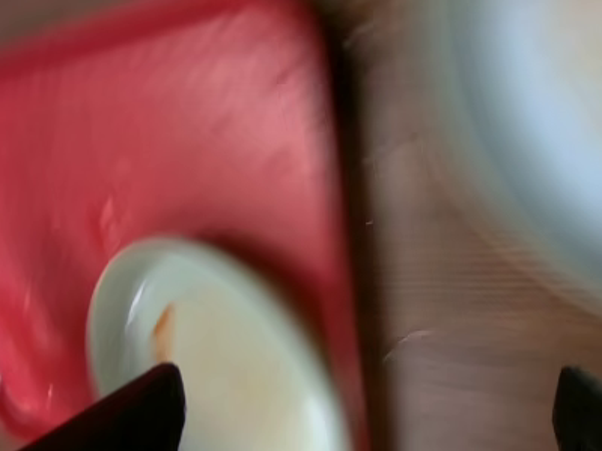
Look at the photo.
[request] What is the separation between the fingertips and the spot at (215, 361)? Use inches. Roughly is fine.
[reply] Close to 8 inches.
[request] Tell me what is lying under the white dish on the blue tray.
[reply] The tray with a white dish on it is red, not blue, and the dish seems to rest directly on it.
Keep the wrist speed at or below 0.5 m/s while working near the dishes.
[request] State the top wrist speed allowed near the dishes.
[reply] The top wrist speed allowed near the dishes is 0.5 m/s.
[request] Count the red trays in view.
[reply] There is one red tray in view.
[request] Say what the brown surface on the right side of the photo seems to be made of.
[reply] It seems to be made of wood.
